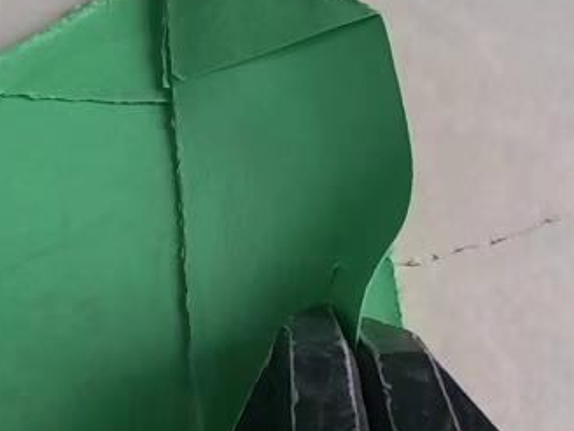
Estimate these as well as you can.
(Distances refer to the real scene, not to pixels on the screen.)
distance from point (23, 37) to point (140, 416) is roughly 7.5 centimetres
Point (42, 270) is at a depth of 10.6 centimetres.
The distance between the lens and point (140, 416) is 9.8 centimetres.
The photo places point (102, 141) at a depth of 11.9 centimetres.
